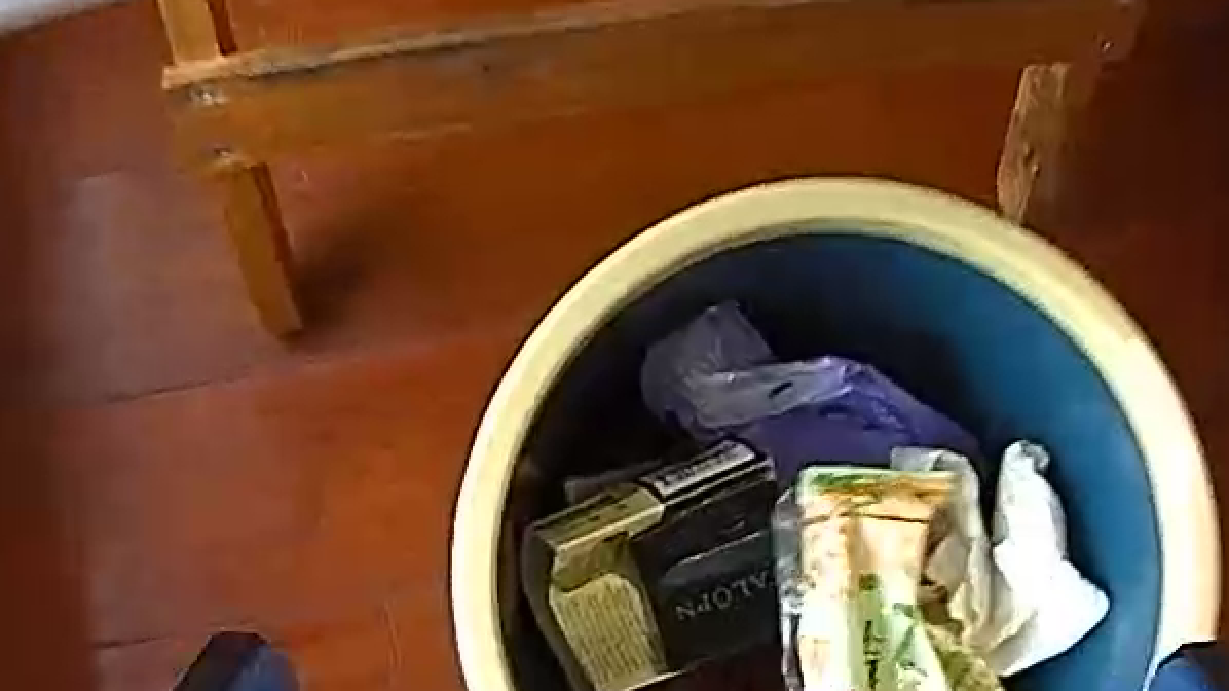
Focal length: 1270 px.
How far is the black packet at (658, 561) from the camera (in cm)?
50.4
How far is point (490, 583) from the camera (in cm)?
36.5
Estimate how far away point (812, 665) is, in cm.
45.6
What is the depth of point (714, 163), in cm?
68.9
